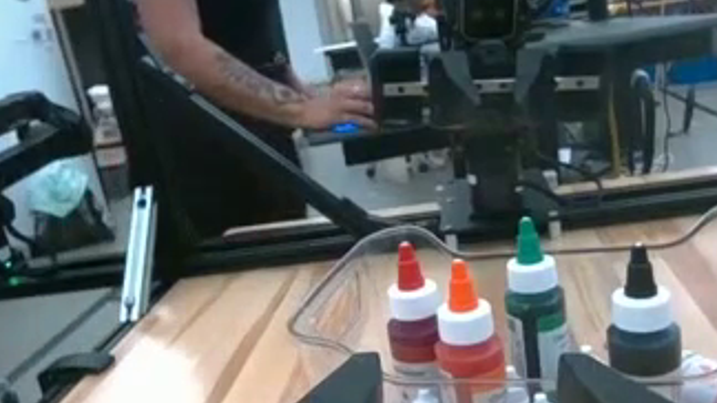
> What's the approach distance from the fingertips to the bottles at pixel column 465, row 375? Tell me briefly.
21.6 centimeters.
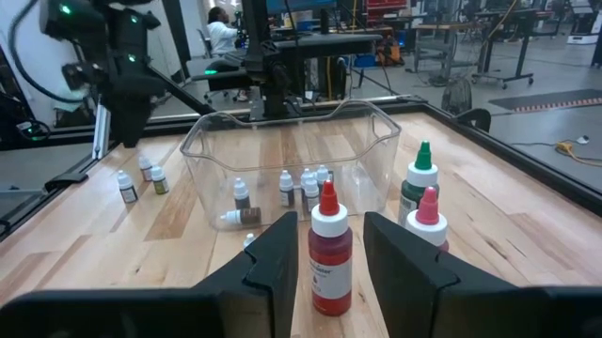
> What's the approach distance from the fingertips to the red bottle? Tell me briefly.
9.4 centimeters.
